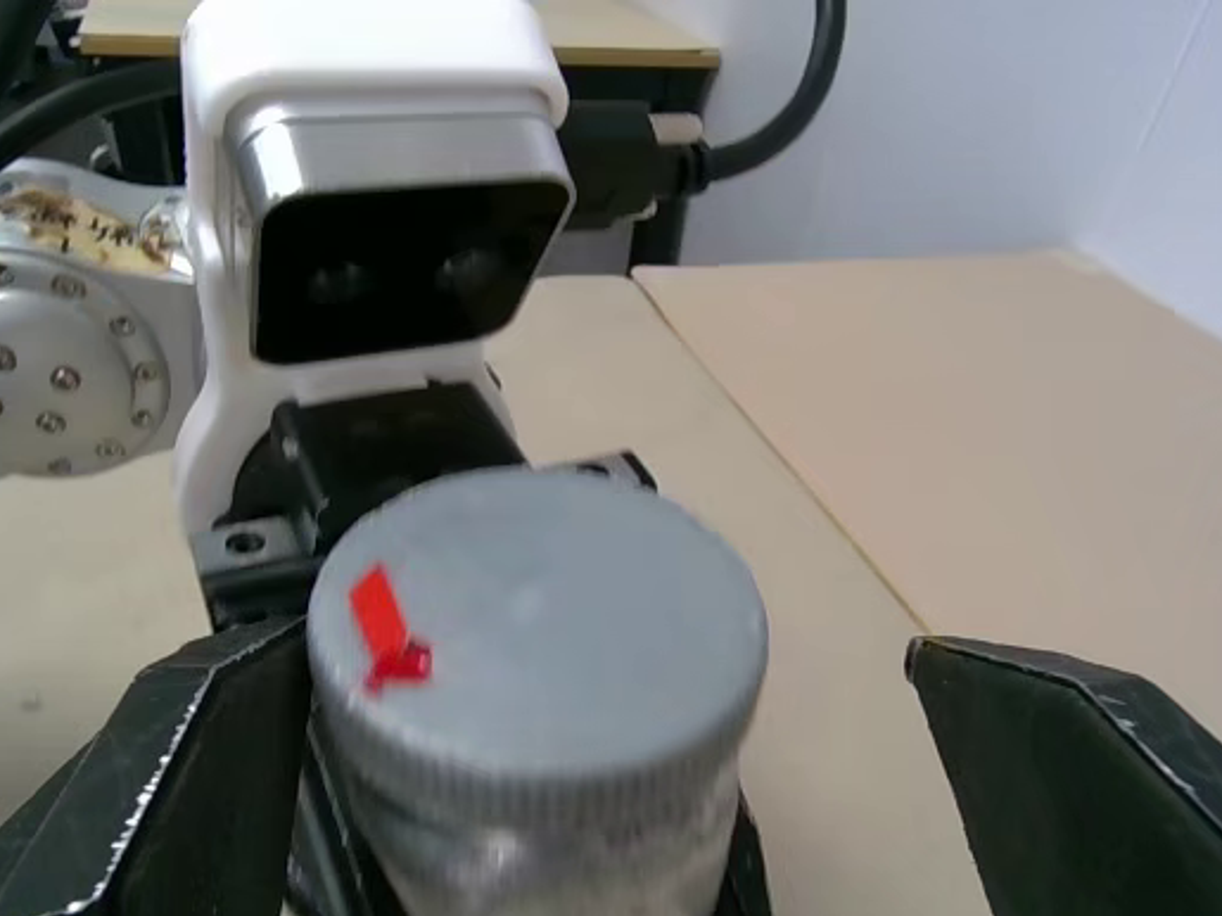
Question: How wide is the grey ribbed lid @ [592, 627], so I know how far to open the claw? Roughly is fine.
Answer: 4 centimeters

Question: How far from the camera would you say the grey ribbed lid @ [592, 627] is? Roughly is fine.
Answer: 9 centimeters

